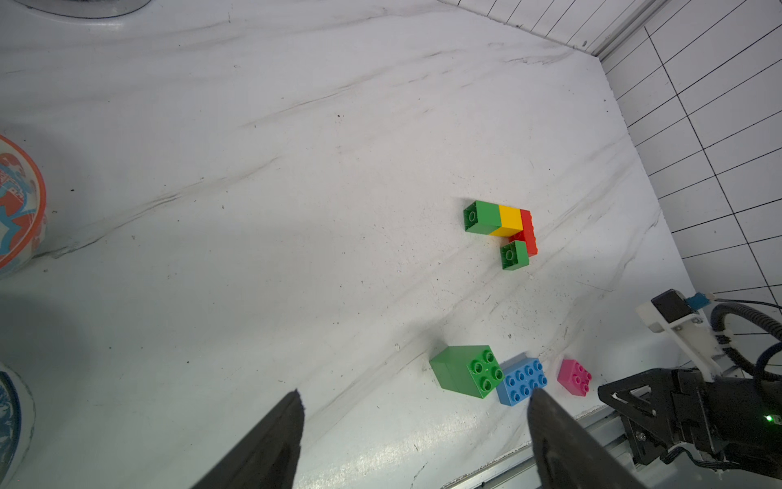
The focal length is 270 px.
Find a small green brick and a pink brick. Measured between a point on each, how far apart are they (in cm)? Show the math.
Small green brick: at (482, 214), depth ~ 36.3 cm
Pink brick: at (574, 377), depth ~ 36.0 cm
Gap in the image plane ~ 23.3 cm
Depth gap = 36.3 - 36.0 = 0.3 cm
Distance = sqrt(gap in the image plane**2 + depth gap**2) = sqrt(23.3**2 + 0.3**2) = 23.3 cm
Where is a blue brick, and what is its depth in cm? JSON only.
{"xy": [525, 377], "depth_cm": 33.2}
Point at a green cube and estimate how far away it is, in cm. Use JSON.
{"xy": [465, 367], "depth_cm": 25.3}
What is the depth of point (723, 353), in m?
0.277
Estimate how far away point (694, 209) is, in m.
0.593
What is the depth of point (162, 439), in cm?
21.1
